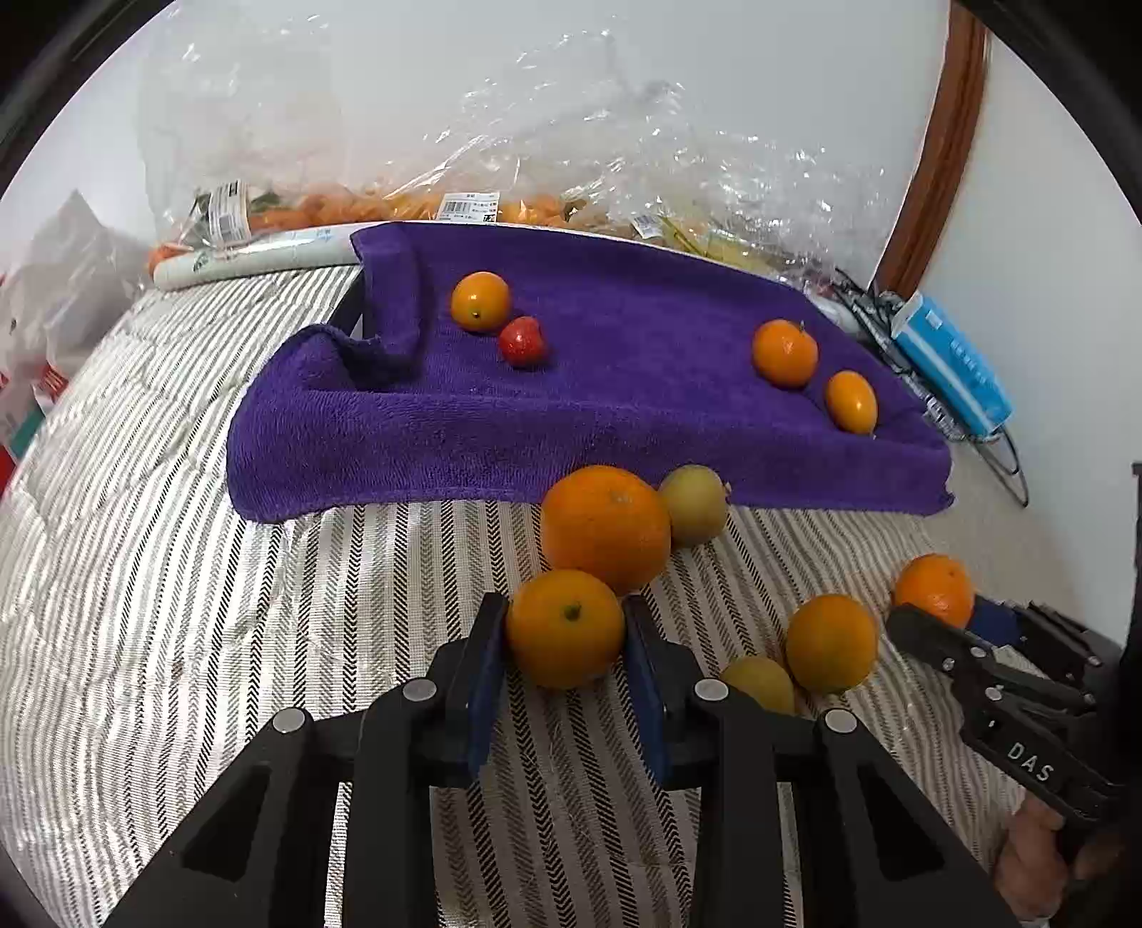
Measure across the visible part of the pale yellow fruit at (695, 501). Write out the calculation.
Physical size ~ 2.8 cm
Opposite edges: (685, 465), (707, 541)
Apparent size = sqrt((707 - 685)**2 + (541 - 465)**2) = 79 px
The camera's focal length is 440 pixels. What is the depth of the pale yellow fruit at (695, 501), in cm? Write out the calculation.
Depth = focal length * physical size / apparent size = 440 * 2.8 / 79 = 15.6 cm
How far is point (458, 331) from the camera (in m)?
0.216
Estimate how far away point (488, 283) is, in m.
0.201
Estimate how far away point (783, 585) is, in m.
0.153
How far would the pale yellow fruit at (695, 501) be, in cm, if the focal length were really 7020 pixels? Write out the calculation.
Depth = focal length * physical size / apparent size = 7020 * 2.8 / 79 = 248.8 cm
